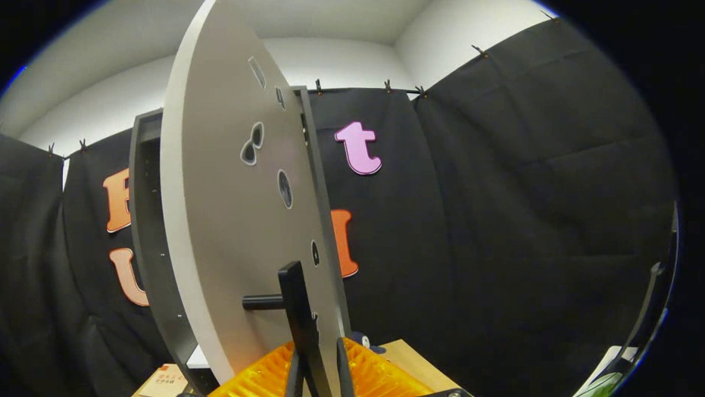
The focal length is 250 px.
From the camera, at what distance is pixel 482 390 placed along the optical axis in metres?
0.554

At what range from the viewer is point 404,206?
2.447ft

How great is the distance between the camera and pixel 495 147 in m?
0.625

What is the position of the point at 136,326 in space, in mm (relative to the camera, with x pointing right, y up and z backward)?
(-823, -531, -549)

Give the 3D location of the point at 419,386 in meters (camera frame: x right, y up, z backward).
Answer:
(0.030, -0.079, -0.066)

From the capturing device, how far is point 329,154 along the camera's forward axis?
2.345 ft

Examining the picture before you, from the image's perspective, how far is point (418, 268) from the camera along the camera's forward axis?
72.7cm

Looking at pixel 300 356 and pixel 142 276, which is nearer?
pixel 300 356

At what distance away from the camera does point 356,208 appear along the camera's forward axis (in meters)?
0.707

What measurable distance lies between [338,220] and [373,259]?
0.543ft

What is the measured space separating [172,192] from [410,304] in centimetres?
77.4

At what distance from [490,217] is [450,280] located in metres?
0.279

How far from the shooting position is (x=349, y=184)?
0.714m

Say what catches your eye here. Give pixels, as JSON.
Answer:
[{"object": "shoe cabinet", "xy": [221, 204]}, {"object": "black bar handle", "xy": [303, 318]}]

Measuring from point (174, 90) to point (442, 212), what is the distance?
793 millimetres

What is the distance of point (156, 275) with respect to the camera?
0.769 ft

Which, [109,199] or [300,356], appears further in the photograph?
[109,199]
